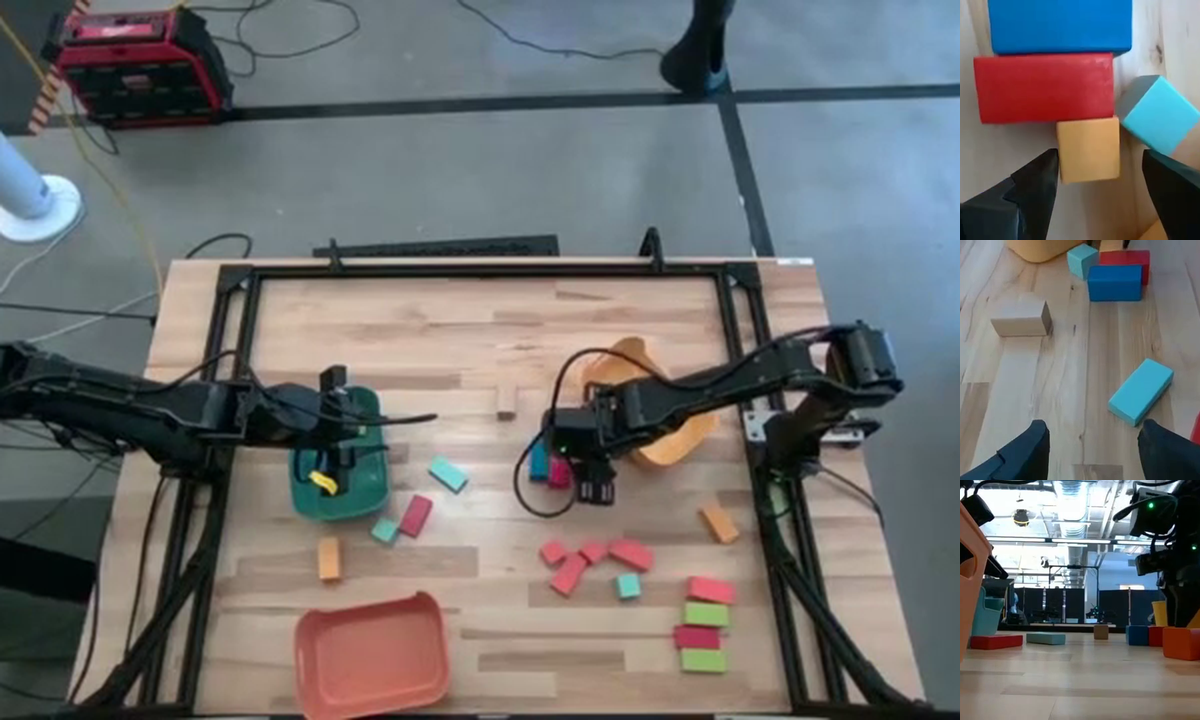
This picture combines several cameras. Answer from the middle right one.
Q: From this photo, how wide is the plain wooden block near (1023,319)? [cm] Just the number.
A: 4.0
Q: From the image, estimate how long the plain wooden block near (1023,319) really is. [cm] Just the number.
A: 6.4
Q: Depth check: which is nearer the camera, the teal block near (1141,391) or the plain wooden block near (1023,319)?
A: teal block
